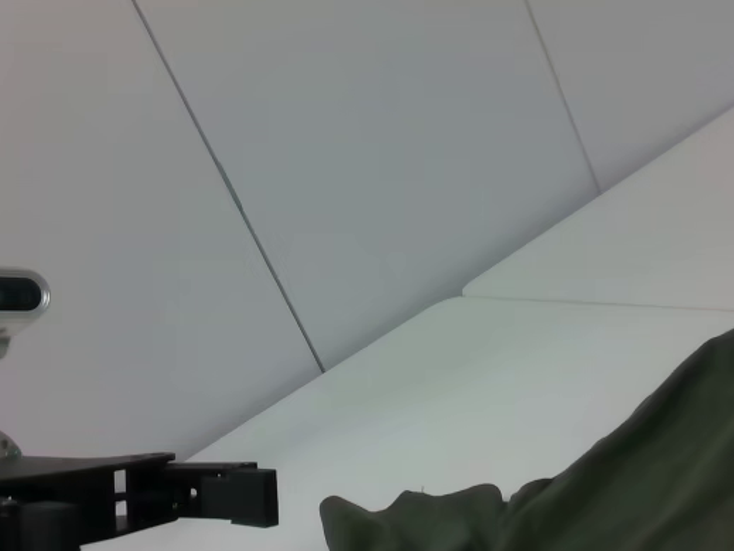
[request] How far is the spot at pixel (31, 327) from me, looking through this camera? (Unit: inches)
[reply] Its depth is about 29.7 inches.
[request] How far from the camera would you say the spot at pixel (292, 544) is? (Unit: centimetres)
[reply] 54.7 centimetres from the camera.
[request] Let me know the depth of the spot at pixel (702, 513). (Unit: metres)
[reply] About 0.389 metres.
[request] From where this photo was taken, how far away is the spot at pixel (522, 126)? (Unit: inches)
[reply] It's about 39.0 inches away.
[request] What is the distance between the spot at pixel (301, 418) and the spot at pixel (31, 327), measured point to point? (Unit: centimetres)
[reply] 25.2 centimetres
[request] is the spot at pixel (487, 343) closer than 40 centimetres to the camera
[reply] No
